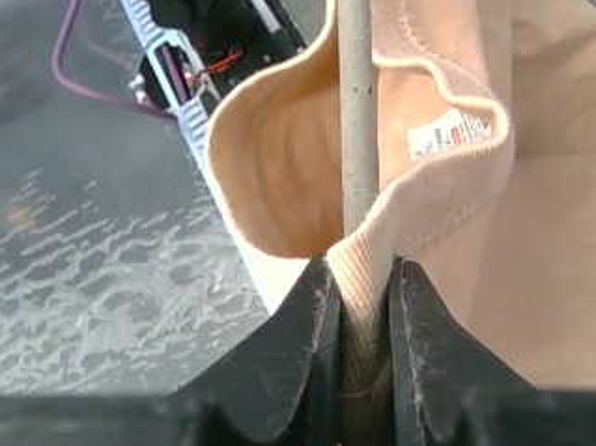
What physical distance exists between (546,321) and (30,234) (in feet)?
1.64

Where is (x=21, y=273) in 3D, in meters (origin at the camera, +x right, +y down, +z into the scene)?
(-0.254, 0.046, 0.712)

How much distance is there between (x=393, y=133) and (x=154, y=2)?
489mm

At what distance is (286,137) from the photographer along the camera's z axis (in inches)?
8.88

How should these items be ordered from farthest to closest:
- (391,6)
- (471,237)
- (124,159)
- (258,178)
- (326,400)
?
(124,159) > (258,178) > (471,237) > (391,6) > (326,400)

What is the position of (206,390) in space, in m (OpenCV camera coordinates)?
(-0.010, 0.018, 0.082)

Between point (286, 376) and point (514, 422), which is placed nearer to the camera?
point (514, 422)

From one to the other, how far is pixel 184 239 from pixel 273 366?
0.57m

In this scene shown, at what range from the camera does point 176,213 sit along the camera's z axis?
2.181 ft

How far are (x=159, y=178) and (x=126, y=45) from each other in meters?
0.16

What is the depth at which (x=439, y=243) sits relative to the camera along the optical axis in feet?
0.50

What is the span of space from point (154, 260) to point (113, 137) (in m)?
0.14

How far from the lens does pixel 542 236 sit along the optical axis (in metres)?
0.44

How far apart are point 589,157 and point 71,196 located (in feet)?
1.57

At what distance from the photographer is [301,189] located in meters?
0.23

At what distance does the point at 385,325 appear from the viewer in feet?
0.40

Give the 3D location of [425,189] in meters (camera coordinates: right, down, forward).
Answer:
(0.024, -0.006, 0.139)

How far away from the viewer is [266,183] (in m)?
0.22

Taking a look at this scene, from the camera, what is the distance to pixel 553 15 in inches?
17.67

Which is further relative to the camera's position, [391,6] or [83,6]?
[83,6]

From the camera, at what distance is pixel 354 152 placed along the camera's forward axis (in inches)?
5.24

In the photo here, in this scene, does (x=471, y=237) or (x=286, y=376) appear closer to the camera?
(x=286, y=376)

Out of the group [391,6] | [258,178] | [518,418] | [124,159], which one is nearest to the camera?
[518,418]
